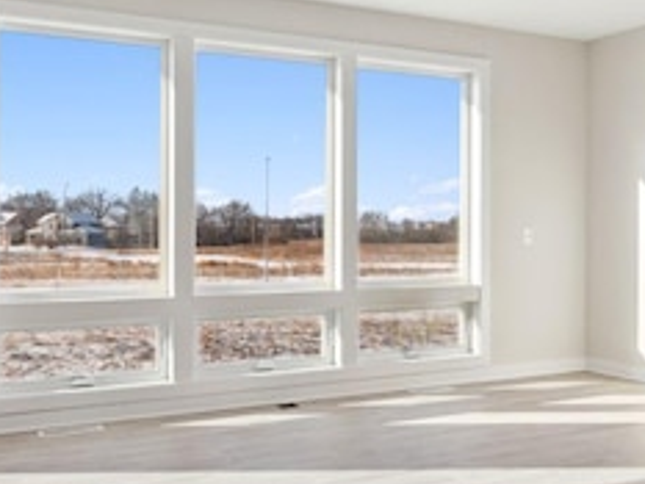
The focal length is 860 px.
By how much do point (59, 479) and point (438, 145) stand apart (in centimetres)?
362

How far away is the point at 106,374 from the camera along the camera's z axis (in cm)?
555

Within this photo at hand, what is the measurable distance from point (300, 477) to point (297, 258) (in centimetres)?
220

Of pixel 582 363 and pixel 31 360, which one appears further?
pixel 582 363

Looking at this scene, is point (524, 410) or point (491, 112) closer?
point (524, 410)

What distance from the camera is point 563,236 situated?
6.77 m

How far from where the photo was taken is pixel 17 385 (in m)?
5.33

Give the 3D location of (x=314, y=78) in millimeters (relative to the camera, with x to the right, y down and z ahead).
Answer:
(-37, -1146, 6091)

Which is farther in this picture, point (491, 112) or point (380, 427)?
point (491, 112)

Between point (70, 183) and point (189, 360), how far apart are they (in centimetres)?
131

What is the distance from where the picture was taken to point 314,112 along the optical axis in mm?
6094

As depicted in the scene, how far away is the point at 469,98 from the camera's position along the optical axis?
6.56 meters

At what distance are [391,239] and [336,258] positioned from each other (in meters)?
0.48

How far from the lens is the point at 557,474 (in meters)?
4.00

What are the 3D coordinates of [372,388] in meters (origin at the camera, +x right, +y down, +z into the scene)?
(0.37, 1.03, 6.11)

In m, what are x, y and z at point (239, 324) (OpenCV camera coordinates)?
(-0.52, 0.55, 5.84)

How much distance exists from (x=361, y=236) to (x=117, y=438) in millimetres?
2177

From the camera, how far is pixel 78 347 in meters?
5.47

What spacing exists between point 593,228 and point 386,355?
203cm

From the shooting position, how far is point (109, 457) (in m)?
4.56

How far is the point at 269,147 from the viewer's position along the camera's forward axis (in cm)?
596
